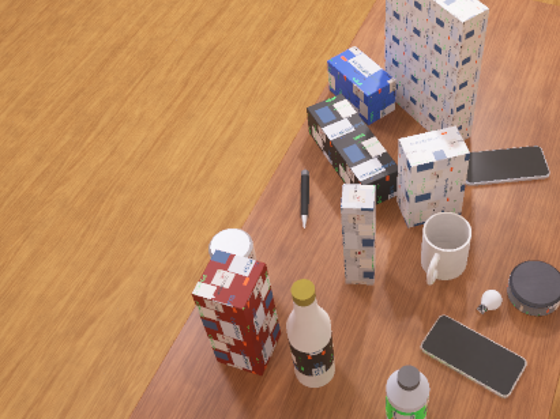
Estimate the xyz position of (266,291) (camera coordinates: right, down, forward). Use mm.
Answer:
(-18, 113, 1040)

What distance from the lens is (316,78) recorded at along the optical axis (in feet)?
9.246

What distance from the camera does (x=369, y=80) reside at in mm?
1366

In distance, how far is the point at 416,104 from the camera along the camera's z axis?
1.369 m

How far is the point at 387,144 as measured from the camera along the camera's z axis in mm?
1373

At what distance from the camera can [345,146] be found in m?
1.290

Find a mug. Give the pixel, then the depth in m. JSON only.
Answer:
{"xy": [444, 237], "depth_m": 1.219}

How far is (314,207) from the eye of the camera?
1305 millimetres

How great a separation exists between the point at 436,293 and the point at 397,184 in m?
0.207

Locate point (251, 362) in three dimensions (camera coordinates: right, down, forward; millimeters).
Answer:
(-40, 221, 1099)

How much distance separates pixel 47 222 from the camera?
2.532 m

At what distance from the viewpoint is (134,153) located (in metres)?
2.680

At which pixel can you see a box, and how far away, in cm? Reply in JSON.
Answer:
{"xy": [237, 310], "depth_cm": 97.5}

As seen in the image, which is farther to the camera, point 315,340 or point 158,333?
point 158,333

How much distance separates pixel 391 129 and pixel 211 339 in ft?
1.796

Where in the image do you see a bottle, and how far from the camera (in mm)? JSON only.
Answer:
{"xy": [309, 338], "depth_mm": 990}

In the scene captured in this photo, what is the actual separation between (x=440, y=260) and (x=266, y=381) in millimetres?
321

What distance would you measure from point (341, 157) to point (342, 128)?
6.4 cm
